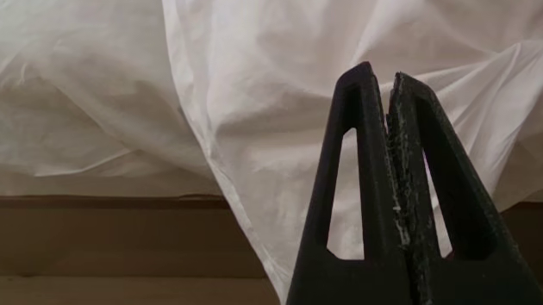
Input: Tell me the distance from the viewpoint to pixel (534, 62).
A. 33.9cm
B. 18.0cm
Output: A.
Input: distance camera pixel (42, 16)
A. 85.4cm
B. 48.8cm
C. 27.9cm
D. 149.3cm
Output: B.
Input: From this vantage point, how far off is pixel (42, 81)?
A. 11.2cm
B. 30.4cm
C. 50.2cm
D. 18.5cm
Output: C.
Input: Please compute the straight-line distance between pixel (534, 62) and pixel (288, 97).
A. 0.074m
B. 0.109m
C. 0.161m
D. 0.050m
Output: C.
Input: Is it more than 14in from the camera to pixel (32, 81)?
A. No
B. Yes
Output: B.
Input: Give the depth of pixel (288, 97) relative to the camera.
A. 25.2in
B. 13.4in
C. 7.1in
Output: B.
